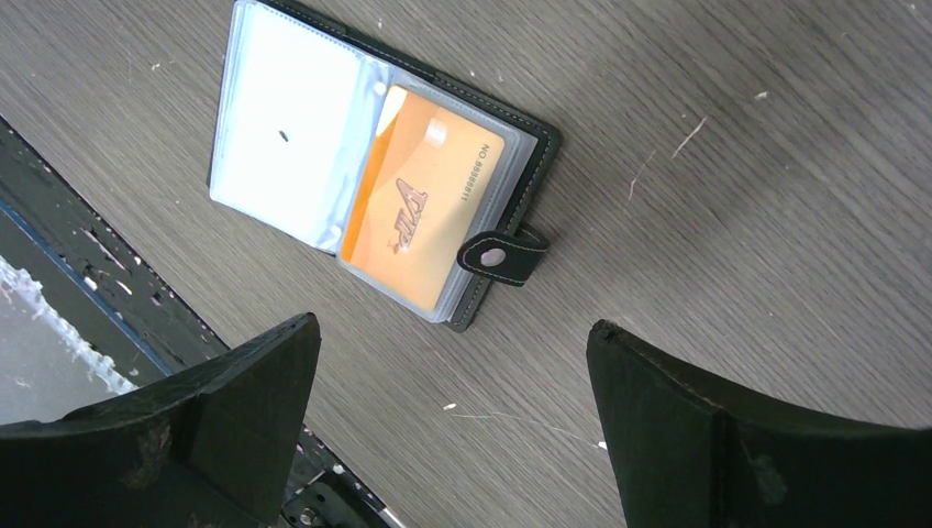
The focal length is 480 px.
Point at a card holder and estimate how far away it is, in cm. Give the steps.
Pixel: (319, 191)
Edges: (328, 253), (423, 62)
Size in pixels = √((423 - 328)² + (253 - 62)²) = 213 px
Real size ≈ 9.9 cm
Depth = focal length × real size / size in pixels = 480 × 9.9 / 213 = 22.3 cm
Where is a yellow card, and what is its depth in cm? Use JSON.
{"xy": [435, 153], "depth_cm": 19.2}
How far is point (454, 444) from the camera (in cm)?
26.3
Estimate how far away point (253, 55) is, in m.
0.204
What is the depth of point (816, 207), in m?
0.165
